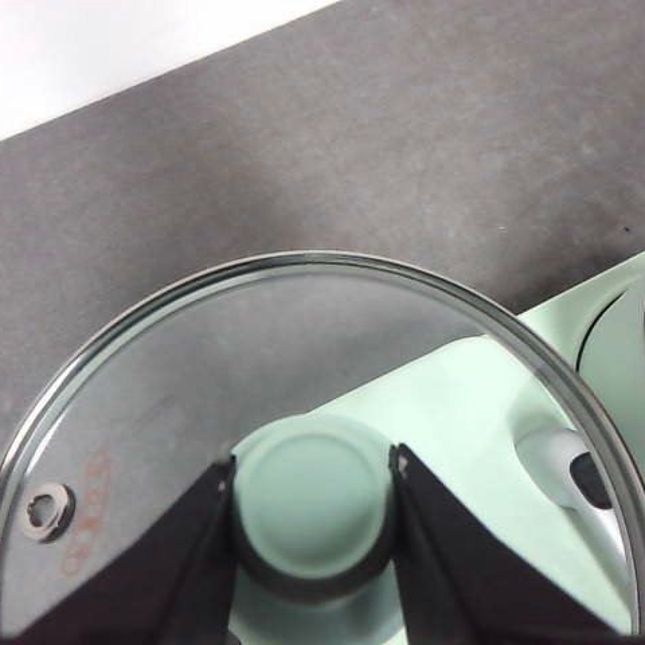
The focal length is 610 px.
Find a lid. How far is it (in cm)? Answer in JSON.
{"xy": [191, 359], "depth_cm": 18.0}
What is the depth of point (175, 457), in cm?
18.0
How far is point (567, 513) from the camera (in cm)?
28.5
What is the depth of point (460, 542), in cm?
8.4
